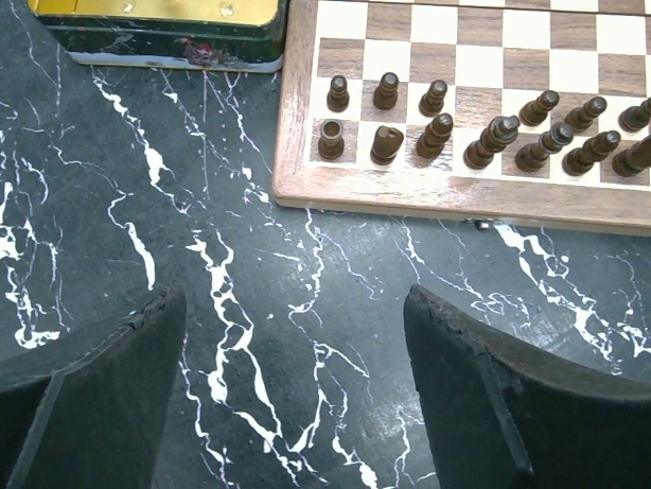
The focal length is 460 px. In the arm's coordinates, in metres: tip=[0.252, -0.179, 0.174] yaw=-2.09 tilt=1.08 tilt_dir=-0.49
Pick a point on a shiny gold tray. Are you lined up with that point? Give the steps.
Shiny gold tray: pixel (228, 1)
Where the gripper would land if lowered straight down: (307, 313)
Offset right in the picture ≈ -0.060 m
Offset up in the picture ≈ 0.233 m
Picture right, in the arm's axes = (cos(yaw), sin(yaw)) = (cos(-2.09), sin(-2.09)) = (-0.496, -0.868)
Picture up, in the arm's axes = (-sin(yaw), cos(yaw)) = (0.868, -0.496)
Move = offset right * picture right + offset up * picture up = -0.060 * (-0.496, -0.868) + 0.233 * (0.868, -0.496) = (0.232, -0.063) m
New position = tip + move = (0.252, -0.179) + (0.232, -0.063) = (0.484, -0.242) m
Distance to move = sqrt(0.232^2 + (-0.063)^2) = 0.240 m
Lined up (within 0.02 m)? 0.240 >= 0.02, so no
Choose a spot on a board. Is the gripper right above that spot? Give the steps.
Board: pixel (504, 54)
Where the gripper would land if lowered straight down: (307, 313)
Offset right in the picture ≈ 0.132 m
Offset up in the picture ≈ 0.168 m
Picture right, in the arm's axes = (cos(yaw), sin(yaw)) = (cos(-2.09), sin(-2.09)) = (-0.496, -0.868)
Picture up, in the arm's axes = (-sin(yaw), cos(yaw)) = (0.868, -0.496)
Move = offset right * picture right + offset up * picture up = 0.132 * (-0.496, -0.868) + 0.168 * (0.868, -0.496) = (0.080, -0.198) m
New position = tip + move = (0.252, -0.179) + (0.080, -0.198) = (0.332, -0.377) m
Distance to move = sqrt(0.080^2 + (-0.198)^2) = 0.214 m
Lined up (within 0.02 m)? 0.214 >= 0.02, so no
